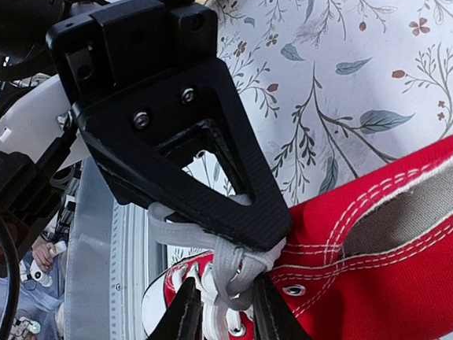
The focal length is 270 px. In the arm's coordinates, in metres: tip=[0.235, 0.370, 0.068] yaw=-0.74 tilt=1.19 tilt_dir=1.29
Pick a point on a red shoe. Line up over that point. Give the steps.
Red shoe: pixel (374, 264)
Spot straight below the gripper: (226, 286)
Offset right in the image ≈ 0.051 m
Offset up in the image ≈ 0.001 m
Image right, in the arm's axes = (cos(yaw), sin(yaw)) = (cos(-0.74), sin(-0.74)) = (0.738, -0.674)
Image up, in the arm's axes = (-sin(yaw), cos(yaw)) = (0.674, 0.738)
Move = offset right × image right + offset up × image up = 0.051 × (0.738, -0.674) + 0.001 × (0.674, 0.738) = (0.038, -0.034) m
New position = tip + move = (0.235, 0.370) + (0.038, -0.034) = (0.273, 0.336) m
Length of the move = √(0.038² + (-0.034)²) = 0.051 m
Lined up before the move (within 0.02 m)? 0.051 ≥ 0.02, so no
